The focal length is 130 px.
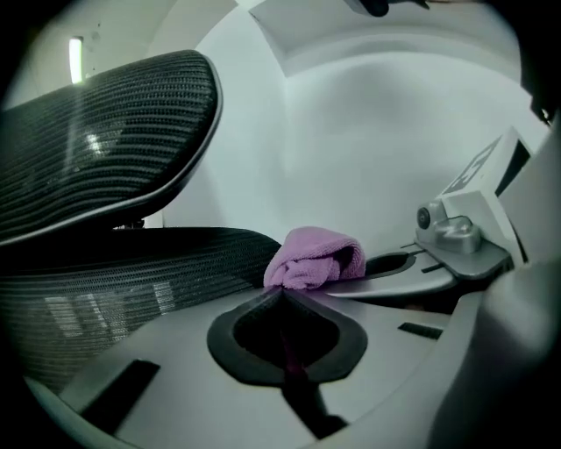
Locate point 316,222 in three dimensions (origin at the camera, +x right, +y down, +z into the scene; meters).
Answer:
(0.062, 0.001, 0.217)

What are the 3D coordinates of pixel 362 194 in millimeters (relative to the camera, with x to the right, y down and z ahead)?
(125, -42, 179)

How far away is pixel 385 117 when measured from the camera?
14.7 centimetres

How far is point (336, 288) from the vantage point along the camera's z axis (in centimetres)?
9.4

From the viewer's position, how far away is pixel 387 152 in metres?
0.155

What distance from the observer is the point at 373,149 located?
16.4cm

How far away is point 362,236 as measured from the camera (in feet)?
0.610

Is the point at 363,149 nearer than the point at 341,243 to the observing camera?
No

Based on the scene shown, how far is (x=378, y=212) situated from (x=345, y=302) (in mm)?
161

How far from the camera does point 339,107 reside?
0.181 meters

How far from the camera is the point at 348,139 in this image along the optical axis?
18.2cm

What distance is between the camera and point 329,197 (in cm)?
20.6

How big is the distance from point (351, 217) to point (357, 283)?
14.1 centimetres

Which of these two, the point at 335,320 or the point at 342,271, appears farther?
the point at 342,271

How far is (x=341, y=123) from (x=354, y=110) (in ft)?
0.114

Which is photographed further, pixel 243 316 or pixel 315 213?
pixel 315 213

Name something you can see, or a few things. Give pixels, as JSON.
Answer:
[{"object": "headrest", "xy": [106, 132]}]
